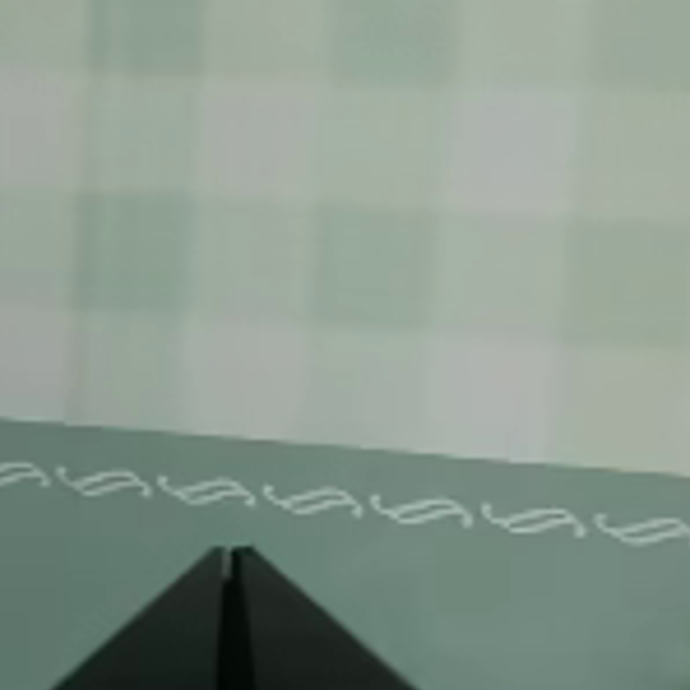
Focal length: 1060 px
Q: Looking at this photo, what's the depth of the point at <525, 294> in centimetres? Just the number.
A: 36.8
Q: What depth does the camera see the point at <201, 136> at in centimetres? Just the number.
A: 36.9
Q: What's the depth to the point at <16, 585> in centimetres? Just the number.
A: 37.6
Q: Give the depth of the point at <479, 150> relative to the camera. Report lengths in centimetres. Just the number.
A: 36.6
